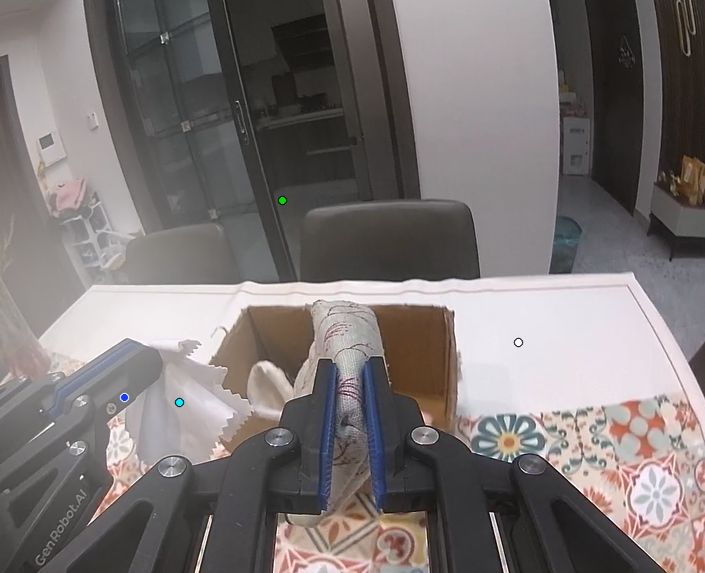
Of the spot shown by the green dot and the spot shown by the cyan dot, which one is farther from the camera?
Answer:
The spot shown by the green dot
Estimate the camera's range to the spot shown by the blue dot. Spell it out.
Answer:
Twelve centimetres
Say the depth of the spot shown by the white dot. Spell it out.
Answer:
Forty-eight centimetres
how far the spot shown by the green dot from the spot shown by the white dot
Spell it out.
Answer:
Three hundred eight centimetres
